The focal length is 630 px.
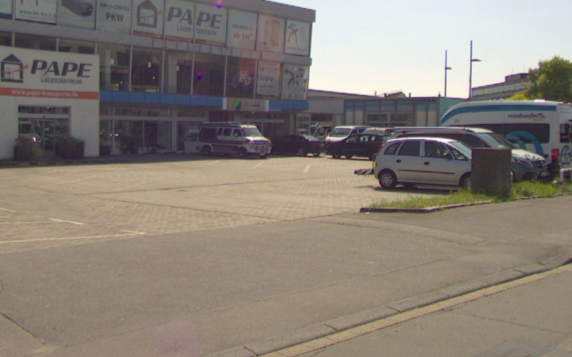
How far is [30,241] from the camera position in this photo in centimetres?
937

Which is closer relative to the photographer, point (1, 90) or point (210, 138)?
point (1, 90)

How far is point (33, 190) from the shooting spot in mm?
18362

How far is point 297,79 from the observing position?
49.2 metres

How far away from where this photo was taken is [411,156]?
66.8 ft

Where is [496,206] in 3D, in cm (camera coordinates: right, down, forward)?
(438, 55, 1446)

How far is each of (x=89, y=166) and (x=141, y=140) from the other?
10037 millimetres

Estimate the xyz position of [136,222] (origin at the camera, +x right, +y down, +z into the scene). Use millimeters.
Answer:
(-2915, 852, 12001)

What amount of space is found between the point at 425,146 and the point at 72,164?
1835 centimetres

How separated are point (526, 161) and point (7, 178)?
58.2 feet

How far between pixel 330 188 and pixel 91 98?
59.4 feet

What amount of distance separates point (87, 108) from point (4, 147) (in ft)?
17.4

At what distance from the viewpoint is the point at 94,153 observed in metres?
33.7

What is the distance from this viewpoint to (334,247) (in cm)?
892

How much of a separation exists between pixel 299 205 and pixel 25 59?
21388mm

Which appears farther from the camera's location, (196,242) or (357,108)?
(357,108)

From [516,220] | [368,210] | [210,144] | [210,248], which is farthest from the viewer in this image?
[210,144]

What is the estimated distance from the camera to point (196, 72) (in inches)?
1953

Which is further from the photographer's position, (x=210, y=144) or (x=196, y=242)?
(x=210, y=144)

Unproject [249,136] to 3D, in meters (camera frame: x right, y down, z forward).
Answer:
(-2.33, -2.48, 38.95)

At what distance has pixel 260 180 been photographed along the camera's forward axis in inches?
949

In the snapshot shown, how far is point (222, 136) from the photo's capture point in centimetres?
3999

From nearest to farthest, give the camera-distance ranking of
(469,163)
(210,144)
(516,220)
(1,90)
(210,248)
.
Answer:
(210,248) → (516,220) → (469,163) → (1,90) → (210,144)
